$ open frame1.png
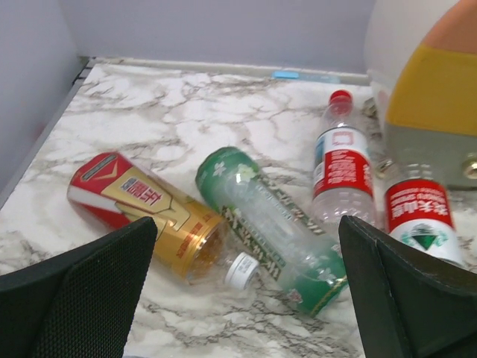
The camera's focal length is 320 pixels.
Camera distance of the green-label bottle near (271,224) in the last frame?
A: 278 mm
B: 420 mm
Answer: A
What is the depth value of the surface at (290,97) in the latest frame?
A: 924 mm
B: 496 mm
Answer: B
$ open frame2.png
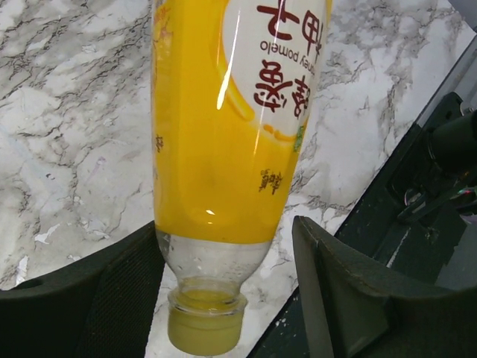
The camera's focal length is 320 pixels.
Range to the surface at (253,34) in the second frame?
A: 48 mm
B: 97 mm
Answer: B
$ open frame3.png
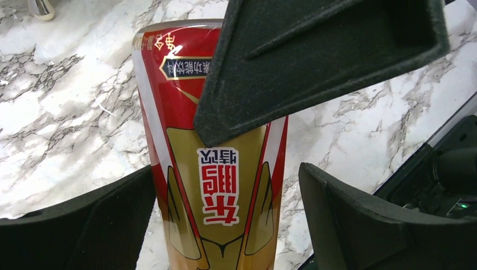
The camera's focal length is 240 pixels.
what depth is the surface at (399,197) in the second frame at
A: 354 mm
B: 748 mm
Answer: A
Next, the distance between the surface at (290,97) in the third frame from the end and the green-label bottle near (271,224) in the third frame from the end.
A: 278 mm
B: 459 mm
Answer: A
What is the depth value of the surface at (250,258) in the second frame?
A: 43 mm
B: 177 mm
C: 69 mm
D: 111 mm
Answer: D
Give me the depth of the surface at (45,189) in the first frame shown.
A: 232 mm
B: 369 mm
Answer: B
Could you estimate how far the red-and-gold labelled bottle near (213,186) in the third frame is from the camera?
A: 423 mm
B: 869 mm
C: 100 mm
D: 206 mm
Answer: C
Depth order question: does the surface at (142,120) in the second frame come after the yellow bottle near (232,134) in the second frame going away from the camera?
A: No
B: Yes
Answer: B
